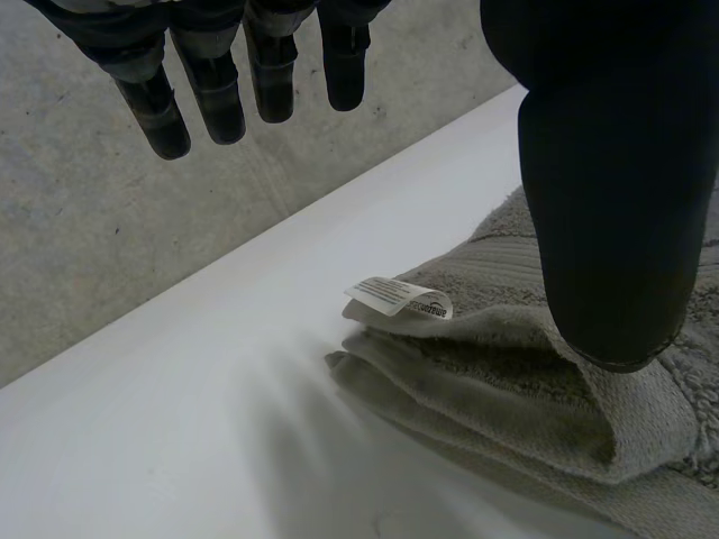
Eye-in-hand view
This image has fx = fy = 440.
**Which of the spot at (494, 149) and the spot at (340, 250) is at the front, depth-wise?**
The spot at (340, 250).

**How distant is the spot at (340, 250) from the spot at (199, 146)? Roughly is fine.**
28 cm.

**Say whether the spot at (255, 170) is located less than 200 cm from the camera that shot this.**
Yes.

**Check if the spot at (199, 146) is closer to camera than the spot at (70, 502).**
No.

